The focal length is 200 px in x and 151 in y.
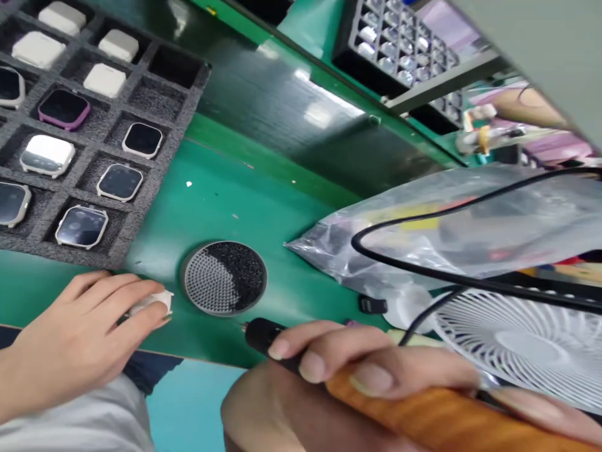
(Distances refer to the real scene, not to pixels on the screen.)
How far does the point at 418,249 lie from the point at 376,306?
0.158 meters

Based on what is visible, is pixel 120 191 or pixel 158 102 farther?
pixel 158 102

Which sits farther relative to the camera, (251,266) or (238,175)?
(238,175)

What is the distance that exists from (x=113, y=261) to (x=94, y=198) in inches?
3.16

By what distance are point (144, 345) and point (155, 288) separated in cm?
11.9

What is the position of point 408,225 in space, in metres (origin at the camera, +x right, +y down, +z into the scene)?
(0.124, -0.001, 0.396)

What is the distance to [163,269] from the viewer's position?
20.0 centimetres

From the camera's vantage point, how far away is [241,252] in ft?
0.862

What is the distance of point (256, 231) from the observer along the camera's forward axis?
0.309 meters

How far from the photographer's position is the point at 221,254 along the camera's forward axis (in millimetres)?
245

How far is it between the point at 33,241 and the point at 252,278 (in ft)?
0.802

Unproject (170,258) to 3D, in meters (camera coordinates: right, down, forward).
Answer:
(-0.135, 0.055, 0.207)

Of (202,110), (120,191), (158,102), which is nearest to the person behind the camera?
(120,191)

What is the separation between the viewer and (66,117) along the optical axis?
105 mm

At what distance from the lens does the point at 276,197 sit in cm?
35.3

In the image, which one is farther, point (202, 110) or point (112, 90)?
point (202, 110)

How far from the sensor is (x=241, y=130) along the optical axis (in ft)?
1.087

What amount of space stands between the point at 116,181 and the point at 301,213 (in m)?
0.293

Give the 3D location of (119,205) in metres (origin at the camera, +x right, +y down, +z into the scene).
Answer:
(-0.147, -0.025, 0.135)

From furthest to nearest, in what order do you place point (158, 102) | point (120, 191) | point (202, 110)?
point (202, 110)
point (158, 102)
point (120, 191)

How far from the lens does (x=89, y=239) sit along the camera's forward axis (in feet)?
0.377

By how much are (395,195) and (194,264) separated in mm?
280

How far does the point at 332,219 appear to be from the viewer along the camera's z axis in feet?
1.263
